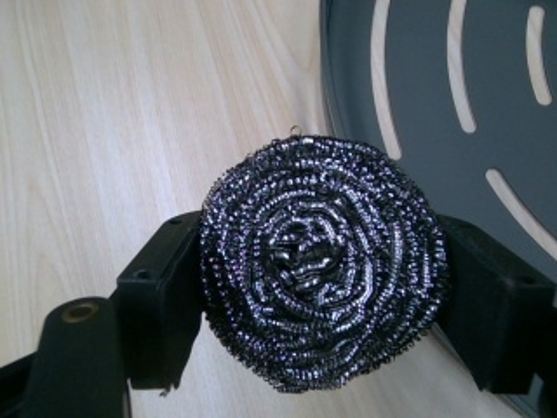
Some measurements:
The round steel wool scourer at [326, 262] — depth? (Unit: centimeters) 6.8
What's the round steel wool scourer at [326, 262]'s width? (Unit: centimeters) 4.8
